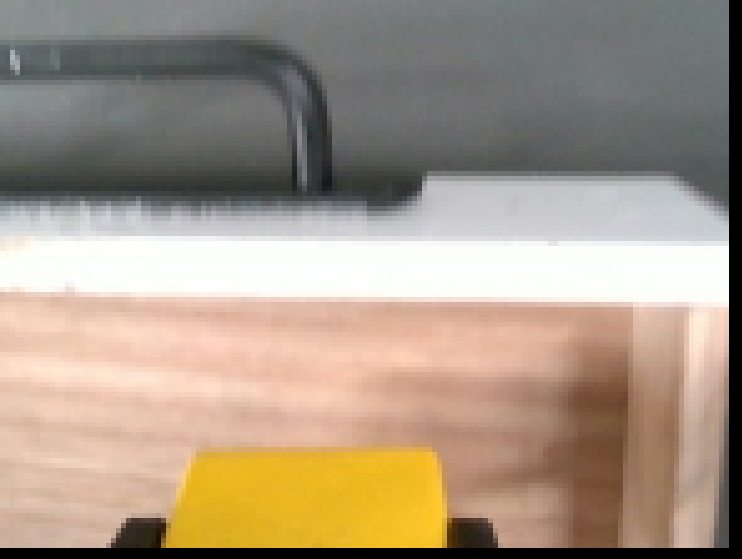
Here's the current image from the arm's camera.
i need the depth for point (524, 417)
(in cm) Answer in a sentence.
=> The distance from the camera to point (524, 417) is 21.7 cm.
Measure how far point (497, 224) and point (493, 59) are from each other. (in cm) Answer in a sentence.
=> The straight-line distance between point (497, 224) and point (493, 59) is 15.9 cm.
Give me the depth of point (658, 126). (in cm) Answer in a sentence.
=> Point (658, 126) has a depth from the camera of 31.6 cm.
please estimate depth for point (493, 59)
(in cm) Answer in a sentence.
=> The camera is separated from point (493, 59) by 31.3 cm.
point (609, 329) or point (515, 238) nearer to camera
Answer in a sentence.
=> Between point (515, 238) and point (609, 329), the nearer to the camera turns out to be point (515, 238).
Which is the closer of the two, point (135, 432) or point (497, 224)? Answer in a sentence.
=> In the comparison between point (135, 432) and point (497, 224), the closer to the camera is point (497, 224).
